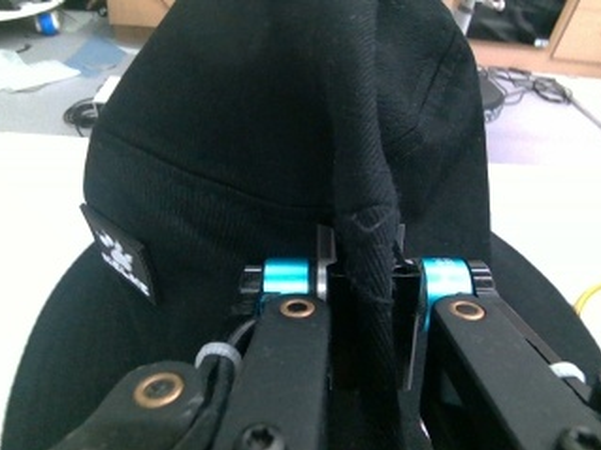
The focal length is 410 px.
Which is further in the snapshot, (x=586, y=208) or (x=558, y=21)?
(x=558, y=21)

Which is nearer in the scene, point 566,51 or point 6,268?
point 6,268

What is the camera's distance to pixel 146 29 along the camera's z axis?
2143mm

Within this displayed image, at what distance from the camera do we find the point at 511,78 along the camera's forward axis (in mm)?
2397

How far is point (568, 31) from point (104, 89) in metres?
2.496

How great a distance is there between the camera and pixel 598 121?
6.486 ft

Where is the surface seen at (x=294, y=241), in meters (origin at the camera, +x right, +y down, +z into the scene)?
(-0.001, 0.004, 0.104)

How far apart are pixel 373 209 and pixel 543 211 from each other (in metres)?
0.283

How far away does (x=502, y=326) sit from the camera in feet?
0.220

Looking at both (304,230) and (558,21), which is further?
(558,21)

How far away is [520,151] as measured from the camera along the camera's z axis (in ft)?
5.742

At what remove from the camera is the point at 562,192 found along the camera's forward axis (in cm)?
32.9

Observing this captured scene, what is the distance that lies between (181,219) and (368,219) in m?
0.055

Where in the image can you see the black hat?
(313, 142)

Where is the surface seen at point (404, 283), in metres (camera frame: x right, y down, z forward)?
(0.022, 0.012, 0.085)

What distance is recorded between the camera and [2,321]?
20.5 cm

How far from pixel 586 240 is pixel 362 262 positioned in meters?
0.282

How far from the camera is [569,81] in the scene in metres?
2.363
